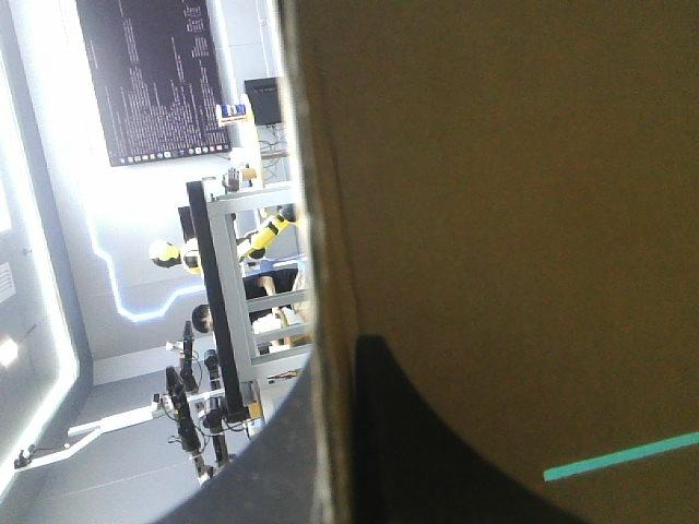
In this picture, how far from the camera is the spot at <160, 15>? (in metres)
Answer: roughly 3.929 metres
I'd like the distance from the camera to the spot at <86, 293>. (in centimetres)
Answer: roughly 394.5 centimetres
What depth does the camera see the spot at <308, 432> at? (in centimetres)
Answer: roughly 7.9 centimetres
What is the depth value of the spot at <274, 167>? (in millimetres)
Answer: roughly 3653 millimetres
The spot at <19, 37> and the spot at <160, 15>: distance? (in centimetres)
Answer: roughly 93.8 centimetres
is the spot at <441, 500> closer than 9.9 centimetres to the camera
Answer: yep
